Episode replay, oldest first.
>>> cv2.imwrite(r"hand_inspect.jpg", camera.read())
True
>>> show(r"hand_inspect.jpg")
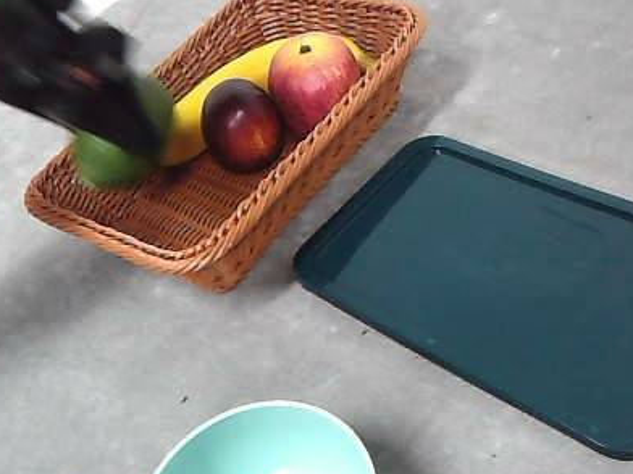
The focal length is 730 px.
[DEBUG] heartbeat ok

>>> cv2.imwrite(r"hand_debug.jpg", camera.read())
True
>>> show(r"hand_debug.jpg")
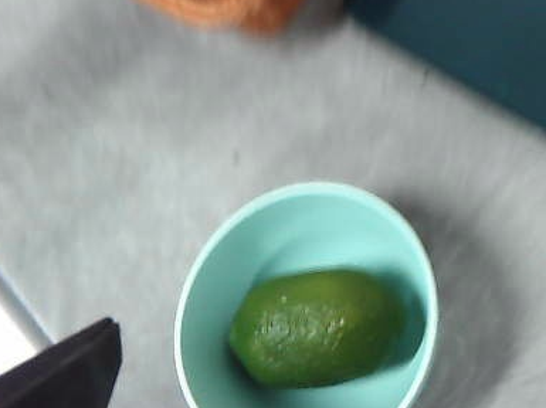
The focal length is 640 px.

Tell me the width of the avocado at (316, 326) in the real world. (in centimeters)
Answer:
5.0 cm
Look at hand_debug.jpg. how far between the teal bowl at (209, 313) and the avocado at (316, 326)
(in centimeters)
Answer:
Somewhere around 5.8 cm.
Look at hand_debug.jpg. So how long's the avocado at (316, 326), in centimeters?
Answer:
8.3 cm, roughly.
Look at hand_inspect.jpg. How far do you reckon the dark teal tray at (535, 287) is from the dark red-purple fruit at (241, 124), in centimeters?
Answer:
Roughly 24.1 cm in a straight line.
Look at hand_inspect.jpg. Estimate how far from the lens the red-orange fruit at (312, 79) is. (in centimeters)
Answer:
I'd say 51.8 cm.
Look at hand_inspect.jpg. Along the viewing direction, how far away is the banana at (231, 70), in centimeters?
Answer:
That's 58.2 cm.
